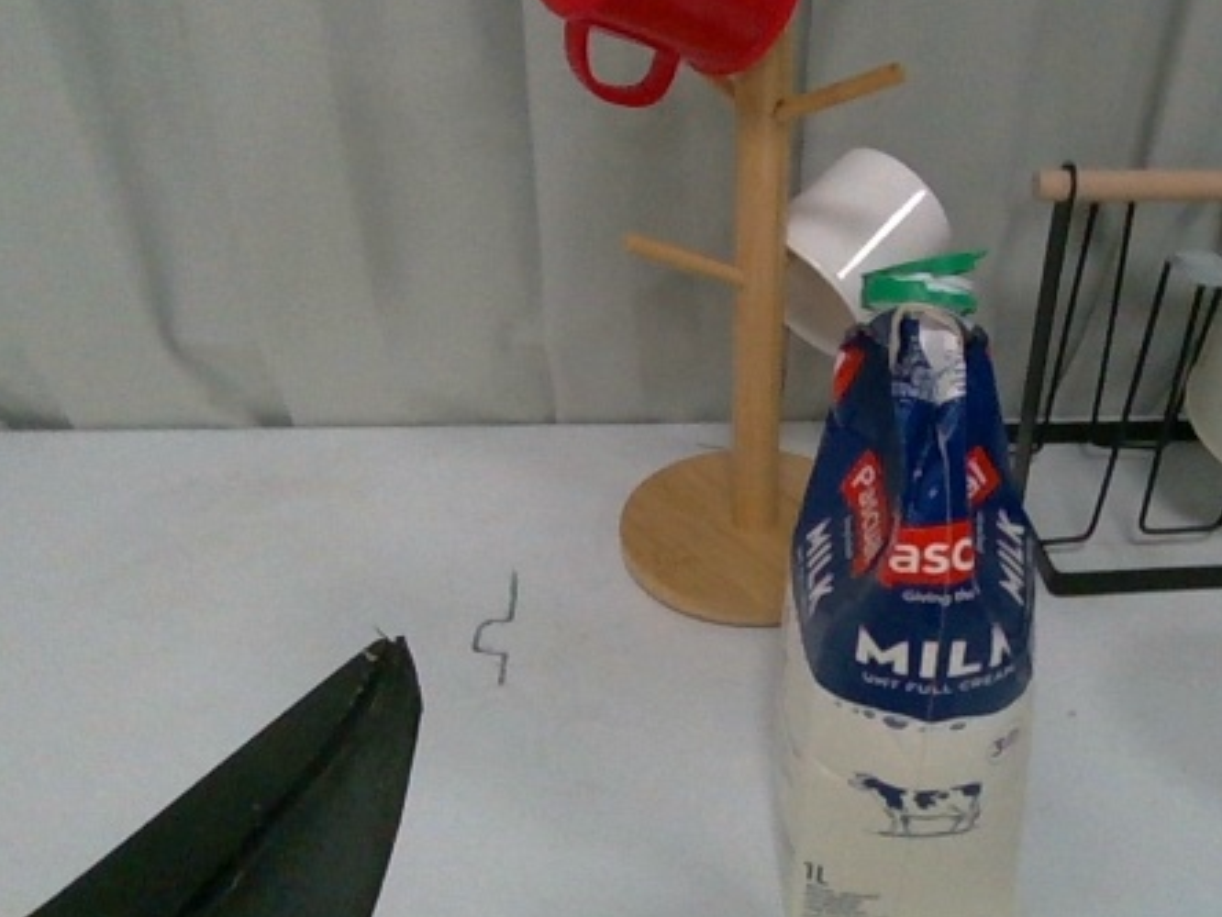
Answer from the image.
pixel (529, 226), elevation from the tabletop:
0.126 m
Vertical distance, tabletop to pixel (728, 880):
0.000 m
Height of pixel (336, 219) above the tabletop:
0.135 m
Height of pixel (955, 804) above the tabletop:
0.075 m
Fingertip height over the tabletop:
0.257 m
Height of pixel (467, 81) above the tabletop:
0.197 m
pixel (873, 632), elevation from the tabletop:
0.141 m
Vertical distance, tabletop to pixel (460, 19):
0.224 m
